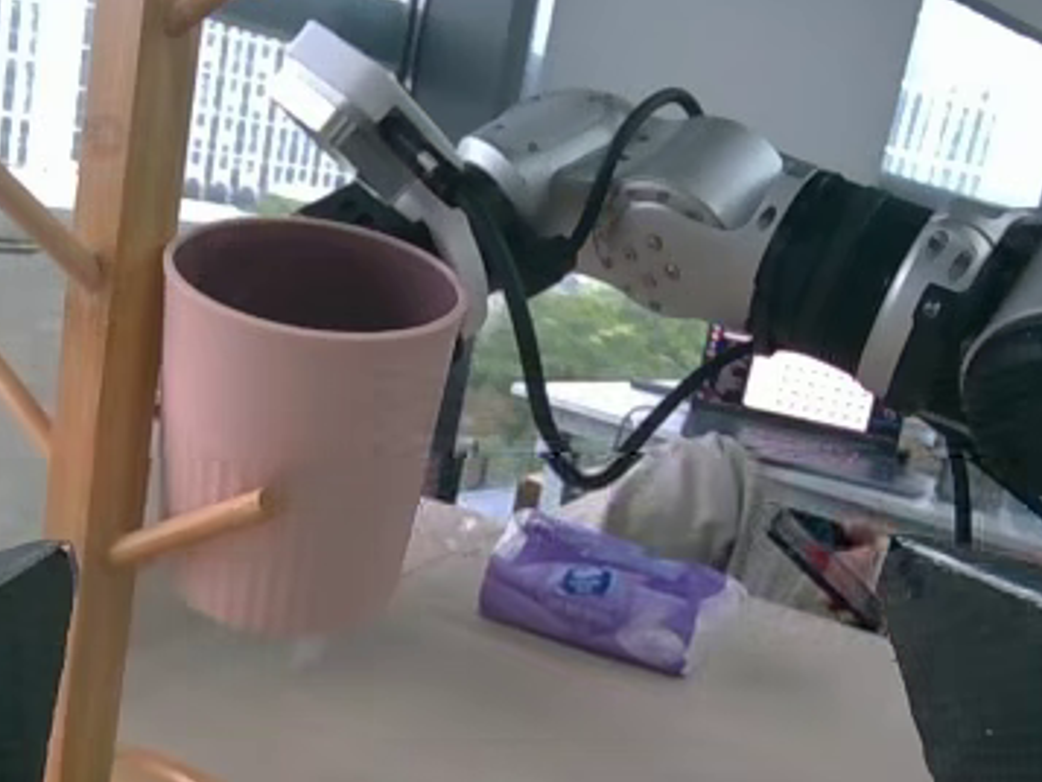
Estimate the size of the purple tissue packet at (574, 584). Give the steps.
Actual size ~ 11.9 cm
Edges: (492, 558), (704, 626)
Size in the image = sqrt((704 - 492)**2 + (626 - 558)**2) = 223 px
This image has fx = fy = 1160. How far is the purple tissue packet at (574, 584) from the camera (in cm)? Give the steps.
Depth = focal length * actual size / size in the image = 1160 * 11.9 / 223 = 61.9 cm
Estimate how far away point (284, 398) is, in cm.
28.0
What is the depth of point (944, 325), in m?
0.372
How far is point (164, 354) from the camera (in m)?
0.293
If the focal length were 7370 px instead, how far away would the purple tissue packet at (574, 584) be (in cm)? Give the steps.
Depth = focal length * actual size / size in the image = 7370 * 11.9 / 223 = 393.3 cm
